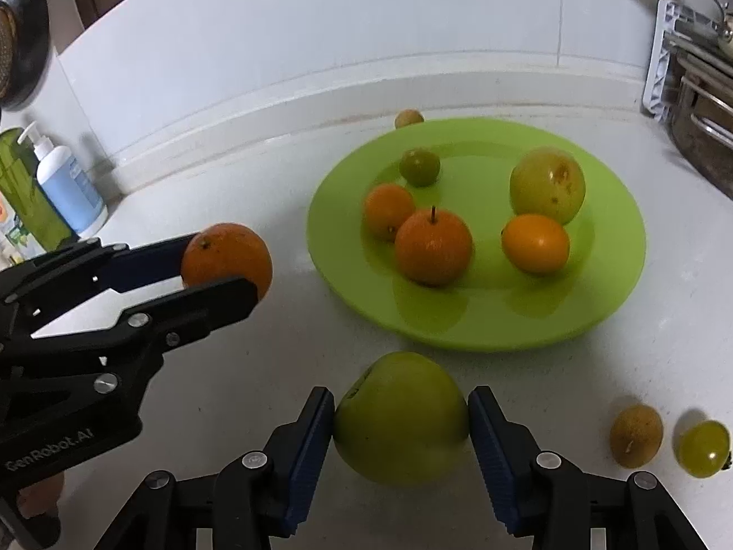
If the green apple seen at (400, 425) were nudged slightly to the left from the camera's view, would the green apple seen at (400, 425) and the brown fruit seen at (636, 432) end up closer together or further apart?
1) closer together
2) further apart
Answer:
2) further apart
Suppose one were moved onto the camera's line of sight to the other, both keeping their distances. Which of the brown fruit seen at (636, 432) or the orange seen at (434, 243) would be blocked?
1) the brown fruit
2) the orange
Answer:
2) the orange
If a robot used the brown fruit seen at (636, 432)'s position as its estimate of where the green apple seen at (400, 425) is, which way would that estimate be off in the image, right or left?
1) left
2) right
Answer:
2) right
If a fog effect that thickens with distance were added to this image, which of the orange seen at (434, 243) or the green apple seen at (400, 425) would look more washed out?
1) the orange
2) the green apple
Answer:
1) the orange
